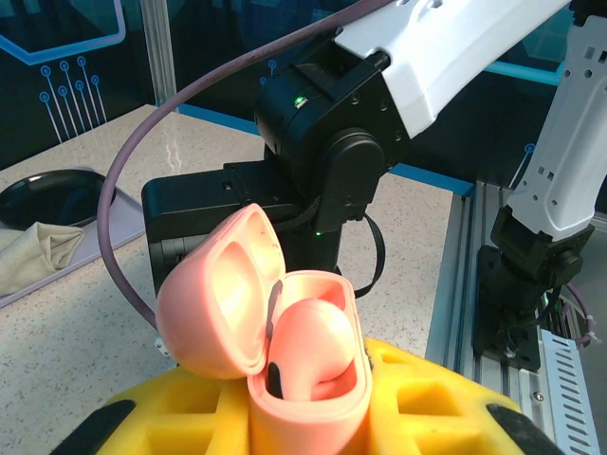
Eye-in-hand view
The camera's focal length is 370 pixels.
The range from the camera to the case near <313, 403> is 6 centimeters.
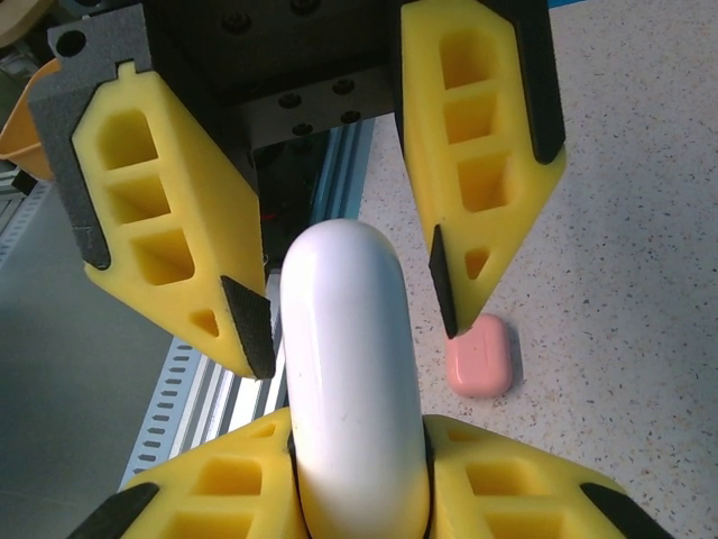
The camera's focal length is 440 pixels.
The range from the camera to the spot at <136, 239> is 8 centimeters.
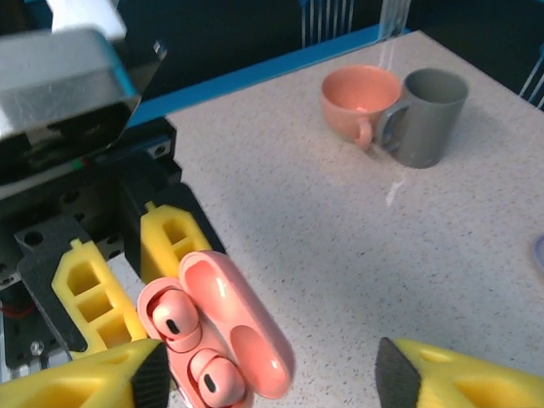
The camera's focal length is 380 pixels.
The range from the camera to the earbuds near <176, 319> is 13 centimeters.
